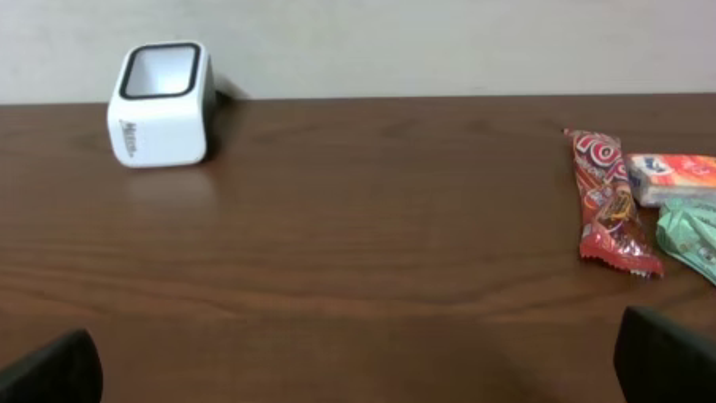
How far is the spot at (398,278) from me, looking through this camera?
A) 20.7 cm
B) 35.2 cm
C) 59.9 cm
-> B)
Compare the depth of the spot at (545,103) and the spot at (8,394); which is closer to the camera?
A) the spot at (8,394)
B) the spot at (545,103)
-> A)
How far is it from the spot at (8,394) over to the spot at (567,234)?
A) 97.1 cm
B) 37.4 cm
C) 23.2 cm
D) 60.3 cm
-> B)
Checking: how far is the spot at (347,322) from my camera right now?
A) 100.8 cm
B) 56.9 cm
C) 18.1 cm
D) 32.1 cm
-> D)
